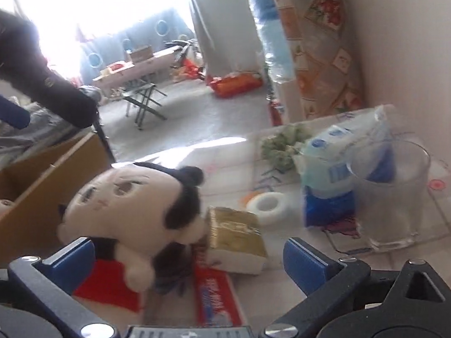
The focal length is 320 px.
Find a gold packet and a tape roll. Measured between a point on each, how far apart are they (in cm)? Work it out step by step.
Gold packet: at (234, 232), depth ≈ 27.6 cm
Tape roll: at (266, 205), depth ≈ 35.0 cm
Difference across the image ≈ 4.9 cm
Depth difference = 35.0 - 27.6 = 7.4 cm
Total distance = √(difference across the image² + depth difference²) = √(4.9² + 7.4²) = 8.9 cm
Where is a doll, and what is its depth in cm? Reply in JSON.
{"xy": [132, 207], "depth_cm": 27.1}
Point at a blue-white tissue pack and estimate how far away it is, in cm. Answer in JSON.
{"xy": [336, 165], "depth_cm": 26.1}
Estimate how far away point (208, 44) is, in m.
2.497
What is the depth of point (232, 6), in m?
2.305
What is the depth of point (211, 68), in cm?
258.6
